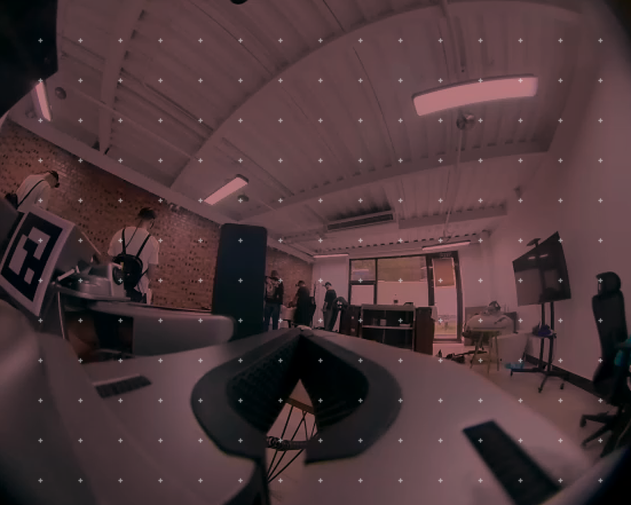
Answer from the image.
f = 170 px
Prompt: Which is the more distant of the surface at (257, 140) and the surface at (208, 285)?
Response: The surface at (208, 285).

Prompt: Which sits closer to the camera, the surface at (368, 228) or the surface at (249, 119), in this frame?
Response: The surface at (249, 119).

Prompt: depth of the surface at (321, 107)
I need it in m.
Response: 1.49 m.

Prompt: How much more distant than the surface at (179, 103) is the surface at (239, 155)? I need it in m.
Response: 0.92 m.

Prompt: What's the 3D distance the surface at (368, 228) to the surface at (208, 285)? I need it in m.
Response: 3.56 m.

